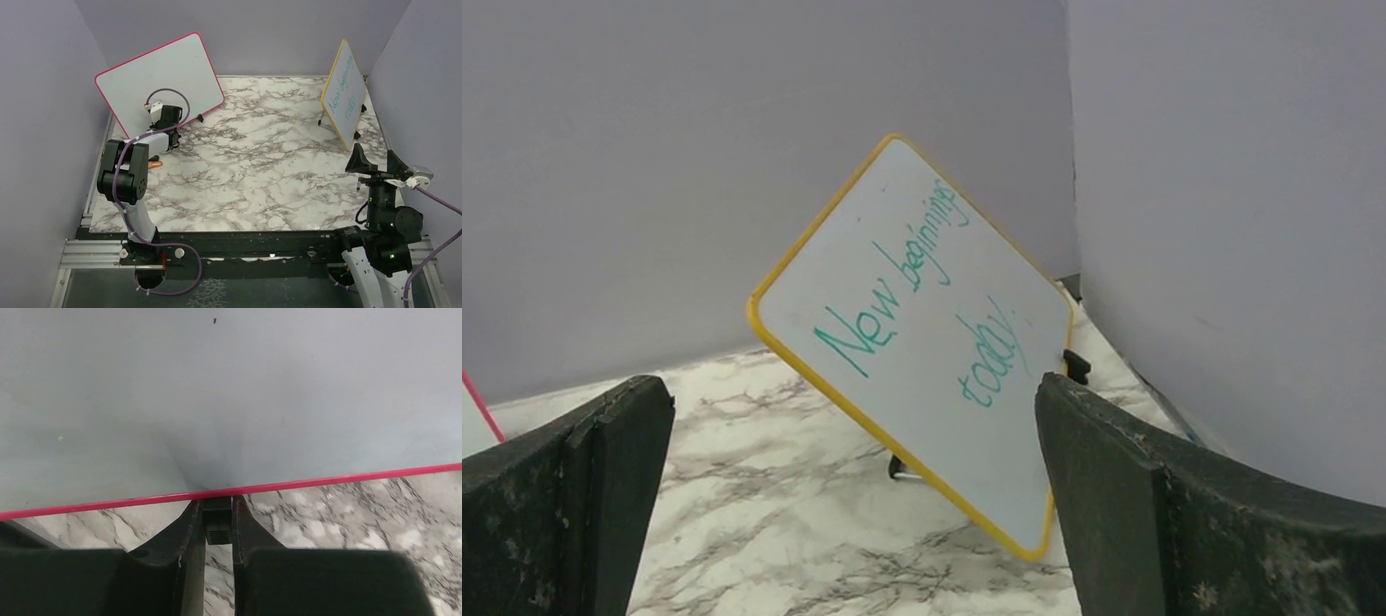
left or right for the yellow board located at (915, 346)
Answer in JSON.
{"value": "right"}

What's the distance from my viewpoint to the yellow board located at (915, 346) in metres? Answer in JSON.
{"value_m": 0.486}

